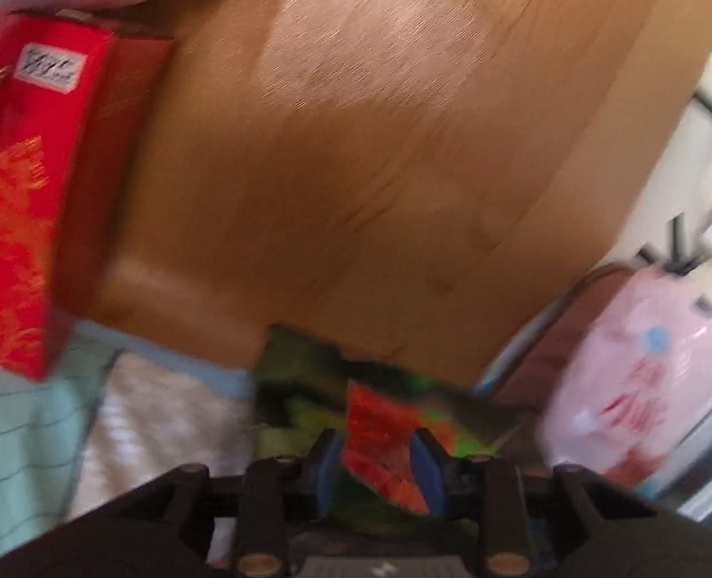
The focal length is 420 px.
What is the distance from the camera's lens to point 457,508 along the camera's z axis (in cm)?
9.3

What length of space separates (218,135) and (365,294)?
0.532 ft

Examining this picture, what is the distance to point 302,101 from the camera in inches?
9.38

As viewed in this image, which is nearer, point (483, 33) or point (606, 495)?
point (606, 495)

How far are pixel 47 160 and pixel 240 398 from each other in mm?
193

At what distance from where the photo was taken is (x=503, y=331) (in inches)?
14.25

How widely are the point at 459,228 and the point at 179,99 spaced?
21.0 cm

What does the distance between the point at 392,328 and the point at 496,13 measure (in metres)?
0.26

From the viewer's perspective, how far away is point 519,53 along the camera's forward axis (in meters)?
0.23

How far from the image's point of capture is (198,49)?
213 mm

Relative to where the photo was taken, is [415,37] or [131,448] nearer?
[131,448]

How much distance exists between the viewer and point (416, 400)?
237 millimetres

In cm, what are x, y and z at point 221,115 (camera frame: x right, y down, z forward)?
(-8.4, -10.9, 23.7)

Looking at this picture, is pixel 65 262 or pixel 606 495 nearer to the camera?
pixel 606 495

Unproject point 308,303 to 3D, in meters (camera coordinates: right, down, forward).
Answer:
(-0.037, 0.011, 0.324)

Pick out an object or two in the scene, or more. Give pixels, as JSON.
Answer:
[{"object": "small orange-red foil snack packet", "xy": [381, 450]}]

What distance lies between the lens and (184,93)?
22.6 centimetres

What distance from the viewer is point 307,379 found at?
0.20 m
